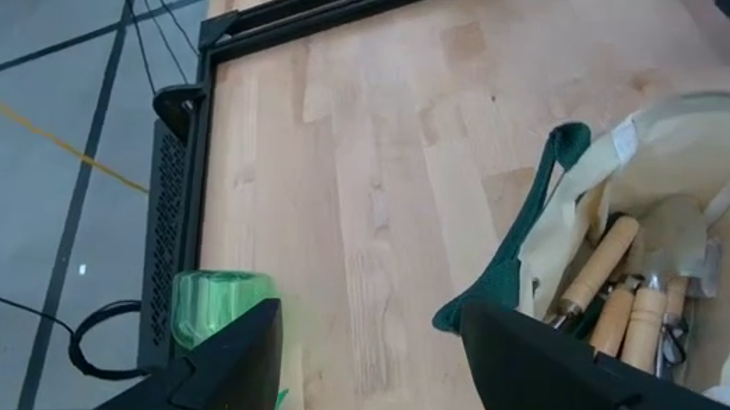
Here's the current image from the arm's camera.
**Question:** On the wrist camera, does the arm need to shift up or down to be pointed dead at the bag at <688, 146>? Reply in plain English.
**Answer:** Move up in the image.

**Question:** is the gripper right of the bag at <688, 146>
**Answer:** nope

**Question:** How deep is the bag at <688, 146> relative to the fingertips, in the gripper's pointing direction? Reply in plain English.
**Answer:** 18.5 cm or so.

